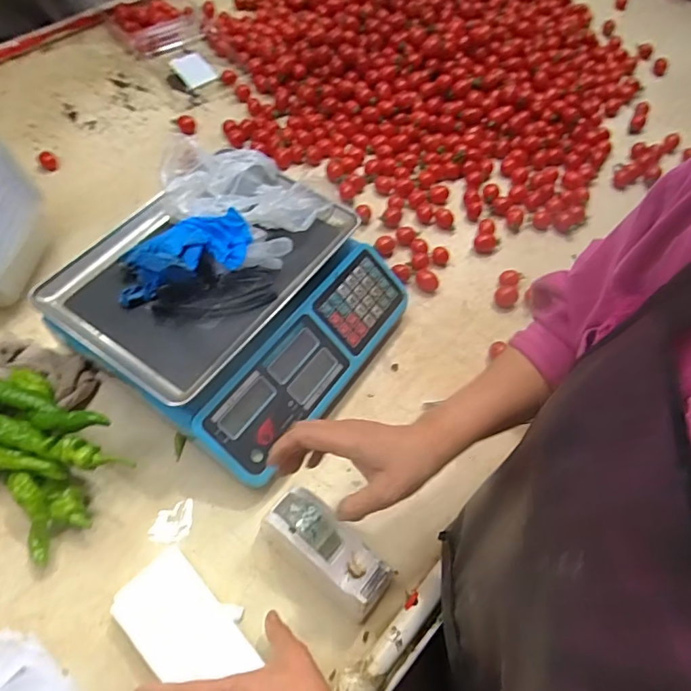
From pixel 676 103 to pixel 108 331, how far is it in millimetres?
1120

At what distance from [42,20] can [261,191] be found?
87.0cm

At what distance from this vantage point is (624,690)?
0.221m

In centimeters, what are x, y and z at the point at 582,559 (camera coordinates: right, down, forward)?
(11.7, 10.5, 25.2)

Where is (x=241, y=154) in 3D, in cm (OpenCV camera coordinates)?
(-13.1, -24.1, 64.8)

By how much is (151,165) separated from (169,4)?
50.1cm

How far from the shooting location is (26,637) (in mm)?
498

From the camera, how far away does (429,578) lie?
20.80 inches

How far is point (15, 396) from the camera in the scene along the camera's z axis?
562 millimetres

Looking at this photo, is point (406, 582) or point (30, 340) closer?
point (406, 582)

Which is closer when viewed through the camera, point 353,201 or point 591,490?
point 591,490

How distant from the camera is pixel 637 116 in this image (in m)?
0.990

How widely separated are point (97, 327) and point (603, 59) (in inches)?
43.29

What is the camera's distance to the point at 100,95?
0.995 meters

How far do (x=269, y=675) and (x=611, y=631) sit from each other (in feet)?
0.969

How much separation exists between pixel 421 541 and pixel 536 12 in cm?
110.9

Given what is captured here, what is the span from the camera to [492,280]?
776 millimetres

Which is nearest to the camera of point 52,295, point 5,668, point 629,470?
point 629,470

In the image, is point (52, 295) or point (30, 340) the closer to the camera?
point (52, 295)

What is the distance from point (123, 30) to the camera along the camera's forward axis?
3.429 feet

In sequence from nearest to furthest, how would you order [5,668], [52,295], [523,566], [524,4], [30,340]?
[523,566] < [5,668] < [52,295] < [30,340] < [524,4]

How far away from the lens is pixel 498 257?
0.802m

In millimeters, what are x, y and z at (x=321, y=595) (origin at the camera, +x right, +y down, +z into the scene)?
(-25, 260, 535)
